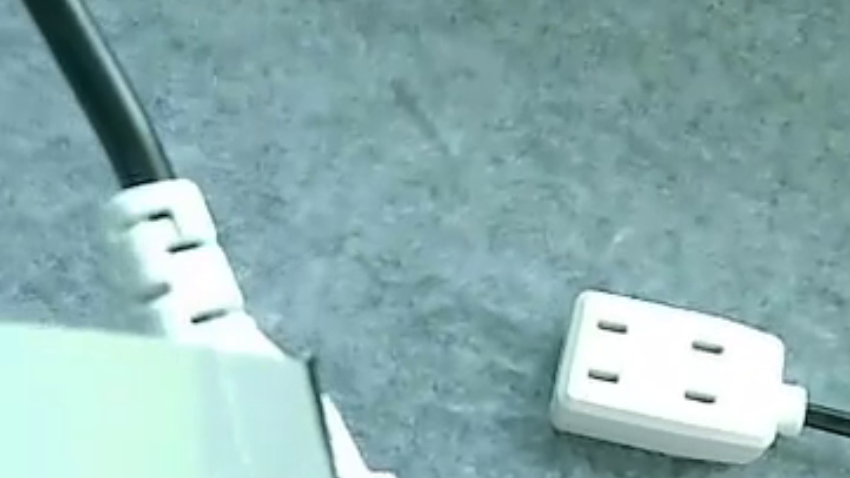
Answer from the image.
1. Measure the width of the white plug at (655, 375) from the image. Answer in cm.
3.4
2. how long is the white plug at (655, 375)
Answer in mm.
58
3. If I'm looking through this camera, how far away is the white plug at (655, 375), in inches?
9.5
